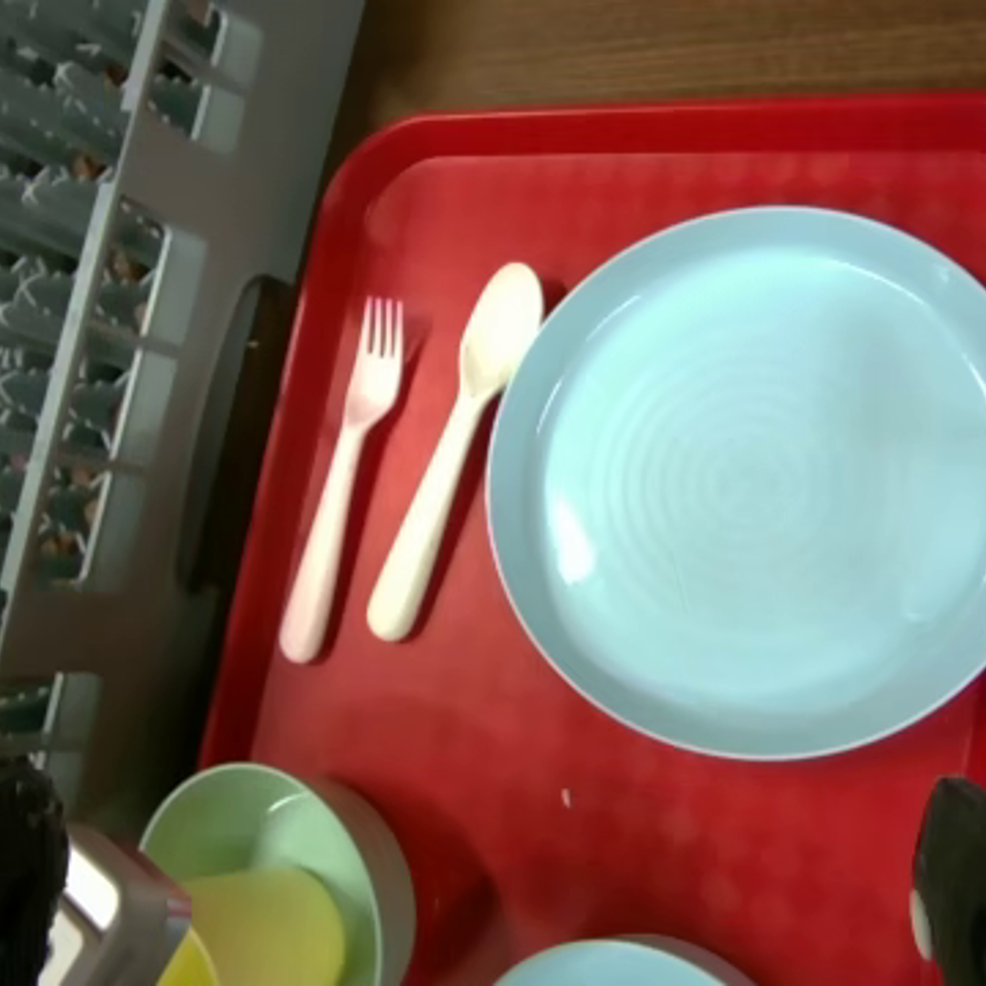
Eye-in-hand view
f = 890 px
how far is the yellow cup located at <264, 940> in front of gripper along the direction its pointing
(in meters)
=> To be level with the yellow cup located at <264, 940>, the gripper must still advance 0.131 m.
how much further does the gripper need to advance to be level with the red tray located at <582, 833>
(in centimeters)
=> Looking down the gripper's axis, the fingertips are behind the red tray located at <582, 833> by 16.8 cm.
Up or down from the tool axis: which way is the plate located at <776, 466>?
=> To aim directly at the plate located at <776, 466>, the end effector must shift, in its own frame, down.
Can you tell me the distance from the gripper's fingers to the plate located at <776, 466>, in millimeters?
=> The plate located at <776, 466> lies roughly 233 mm from the fingertips.
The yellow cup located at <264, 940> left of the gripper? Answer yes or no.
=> yes
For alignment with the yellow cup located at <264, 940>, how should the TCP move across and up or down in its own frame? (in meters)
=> In the end effector's frame, pointing the fingers straight at the yellow cup located at <264, 940> calls for a shift of 0.075 m to the left and 0.185 m down.
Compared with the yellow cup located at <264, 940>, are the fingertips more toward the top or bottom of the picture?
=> The fingertips are nearer the top of the picture than the yellow cup located at <264, 940>.
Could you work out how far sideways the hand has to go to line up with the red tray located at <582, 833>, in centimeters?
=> For the fingers to line up with the red tray located at <582, 833>, the hand should shift 3.2 cm to the right.
